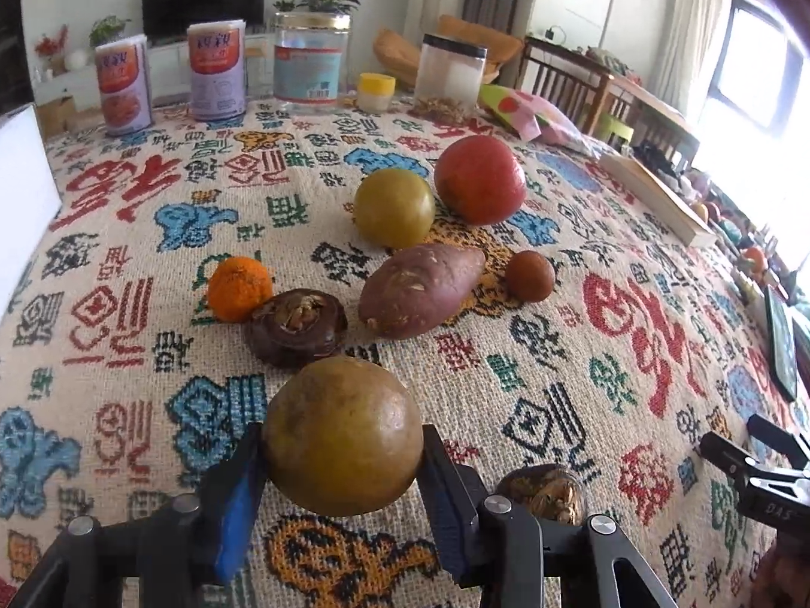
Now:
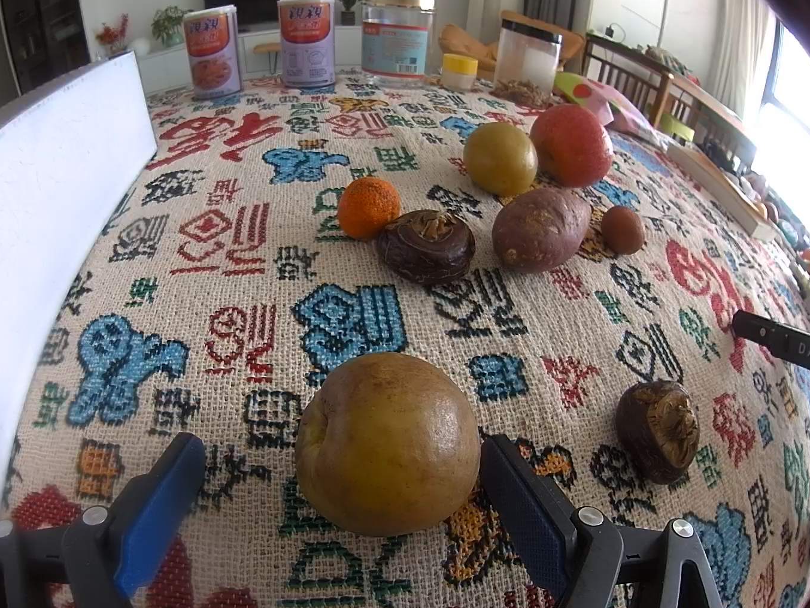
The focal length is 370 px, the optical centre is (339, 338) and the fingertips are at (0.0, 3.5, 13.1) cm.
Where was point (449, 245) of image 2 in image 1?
[313, 334]
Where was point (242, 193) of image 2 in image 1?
[130, 265]
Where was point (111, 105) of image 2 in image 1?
[7, 172]
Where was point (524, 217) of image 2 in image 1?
[382, 282]
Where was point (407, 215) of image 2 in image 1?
[275, 300]
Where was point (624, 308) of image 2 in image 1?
[522, 370]
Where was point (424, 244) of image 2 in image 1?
[285, 338]
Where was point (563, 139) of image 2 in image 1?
[467, 178]
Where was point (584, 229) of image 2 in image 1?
[468, 282]
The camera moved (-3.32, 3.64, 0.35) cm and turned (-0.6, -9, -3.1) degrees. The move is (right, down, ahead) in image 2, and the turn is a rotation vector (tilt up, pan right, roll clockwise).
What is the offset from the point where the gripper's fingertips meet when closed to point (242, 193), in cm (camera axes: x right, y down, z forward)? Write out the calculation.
Same point in image 1: (130, 265)
Lens distortion: large, but it mostly cancels out here
Corrected for the turn = (130, 265) rotated by (0.6, 9, 3.1) degrees = (205, 257)
Shift in y = 257 − 193 = 64 px
Pixels from centre = 257 − 338 = -81 px
Depth = (focal length × move down − pixels from centre × move ahead) ÷ shift = (370 × 3.64 − (-81) × 0.35) ÷ 64 = (1346.8 − (-28.35)) ÷ 64 = 1375.15 ÷ 64 = 21.5 cm
Right of the camera ≈ -6.1 cm
Down from the camera ≈ -9.1 cm
Offset = (right, down, depth) − fingertips = (-6.1, -9.1, 21.5) − (0.0, 3.5, 13.1) = (-6.1, -12.6, 8.4) cm
Between the fingers? no
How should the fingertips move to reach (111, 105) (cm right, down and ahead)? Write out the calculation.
Same point in image 1: (7, 172)
Lens distortion: too large to triangulate
Depth ≈ 18.1 cm
Right of the camera ≈ -15.7 cm
Down from the camera ≈ -16.0 cm
Offset = (right, down, depth) − fingertips = (-15.7, -16.0, 18.1) − (0.0, 3.5, 13.1) = (-15.7, -19.5, 5.0) cm
Between the fingers? no
